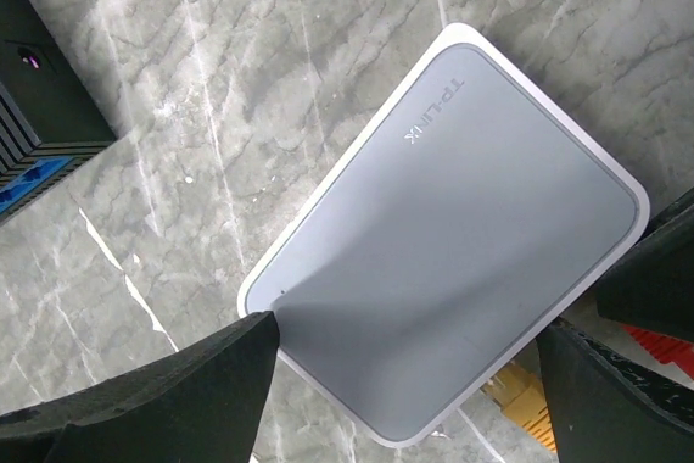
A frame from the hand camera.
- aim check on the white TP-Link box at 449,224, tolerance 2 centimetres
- no
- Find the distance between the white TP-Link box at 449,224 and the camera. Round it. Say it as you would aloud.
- fourteen centimetres
